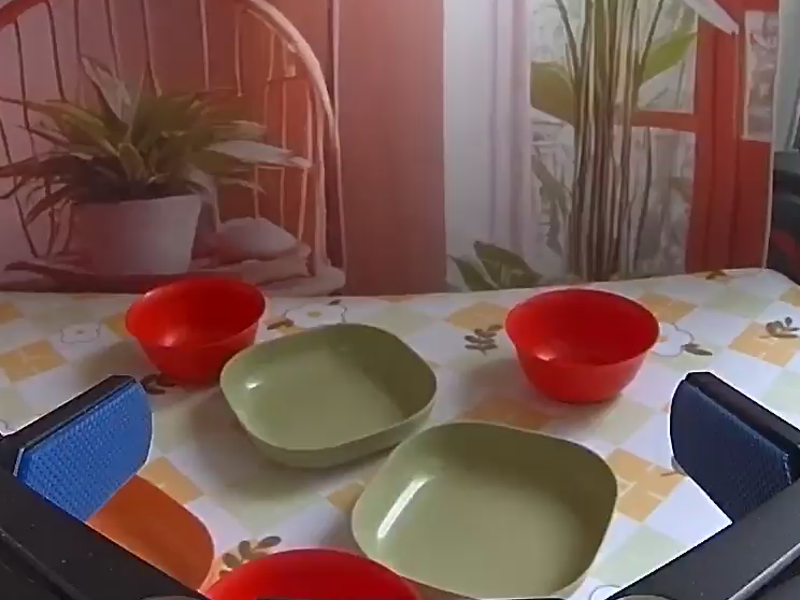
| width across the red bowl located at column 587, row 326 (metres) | 0.110 |
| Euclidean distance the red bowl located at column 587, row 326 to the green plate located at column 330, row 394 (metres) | 0.219 |
